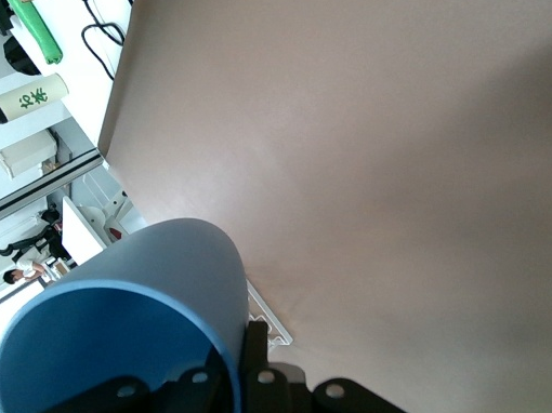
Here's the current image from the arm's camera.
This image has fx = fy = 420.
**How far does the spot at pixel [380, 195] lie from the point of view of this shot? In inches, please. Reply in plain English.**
Looking through the camera, the spot at pixel [380, 195] is about 19.9 in away.

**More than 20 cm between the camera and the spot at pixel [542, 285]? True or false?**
True.

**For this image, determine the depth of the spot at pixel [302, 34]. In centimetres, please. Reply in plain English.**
The spot at pixel [302, 34] has a depth from the camera of 45.1 cm.

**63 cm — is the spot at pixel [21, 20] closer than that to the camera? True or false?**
False.

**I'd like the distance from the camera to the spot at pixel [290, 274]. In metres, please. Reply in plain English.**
The z-distance from the camera to the spot at pixel [290, 274] is 0.799 m.

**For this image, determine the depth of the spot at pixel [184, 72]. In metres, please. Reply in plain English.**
Measured from the camera, the spot at pixel [184, 72] is 0.667 m away.

